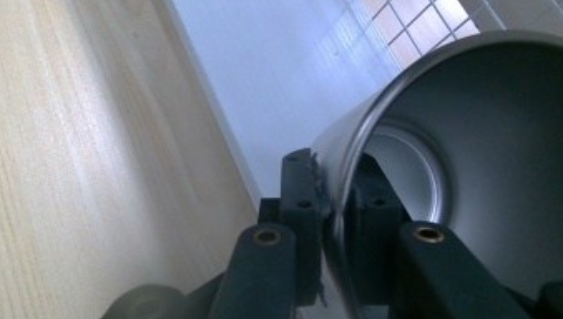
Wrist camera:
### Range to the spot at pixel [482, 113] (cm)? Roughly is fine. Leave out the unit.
15

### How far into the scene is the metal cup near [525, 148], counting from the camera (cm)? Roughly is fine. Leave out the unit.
15

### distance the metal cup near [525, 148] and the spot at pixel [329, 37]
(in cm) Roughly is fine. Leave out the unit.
14

